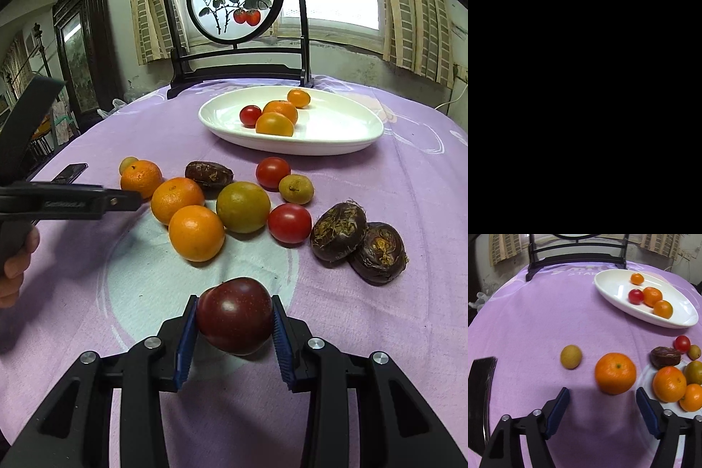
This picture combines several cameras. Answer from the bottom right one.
> More than 3 cm wide: is that true of the loose orange mandarin at x=615, y=373?
Yes.
> How much distance separates the camera from the cherry tomato at x=635, y=296, in centimetres? Just the number.
19.2
> Please determine how far apart the loose orange mandarin at x=615, y=373 and the purple tablecloth at x=531, y=325 are. Use centimetres. Just the number.
15.8
> How far does the loose orange mandarin at x=615, y=373 lie from the point of view of this shot, in centimetres? Just the number.
10.8
